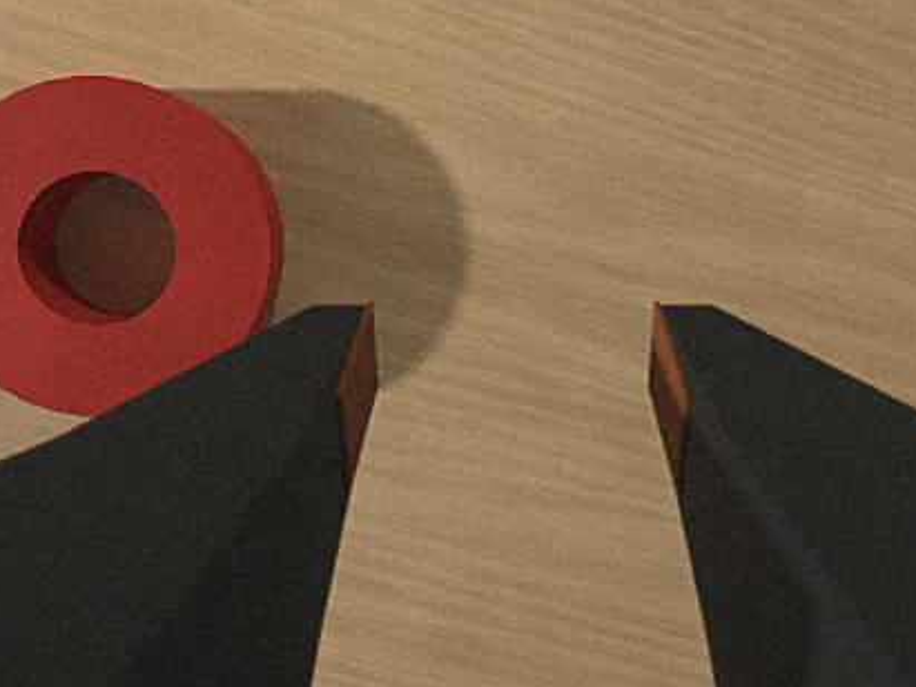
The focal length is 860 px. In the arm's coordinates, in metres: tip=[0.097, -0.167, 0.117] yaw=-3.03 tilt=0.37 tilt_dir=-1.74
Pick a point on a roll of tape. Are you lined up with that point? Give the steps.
Roll of tape: pixel (23, 206)
Spot straight below the gripper: (470, 281)
Offset right in the picture ≈ -0.093 m
Offset up in the picture ≈ 0.018 m
Picture right, in the arm's axes = (cos(yaw), sin(yaw)) = (cos(-3.03), sin(-3.03)) = (-0.994, -0.111)
Picture up, in the arm's axes = (-sin(yaw), cos(yaw)) = (0.111, -0.994)
Move = offset right × picture right + offset up × picture up = -0.093 × (-0.994, -0.111) + 0.018 × (0.111, -0.994) = (0.094, -0.008) m
New position = tip + move = (0.097, -0.167) + (0.094, -0.008) = (0.191, -0.175) m
Distance to move = √(0.094² + (-0.008)²) = 0.094 m
Lined up (within 0.02 m)? 0.094 ≥ 0.02, so no
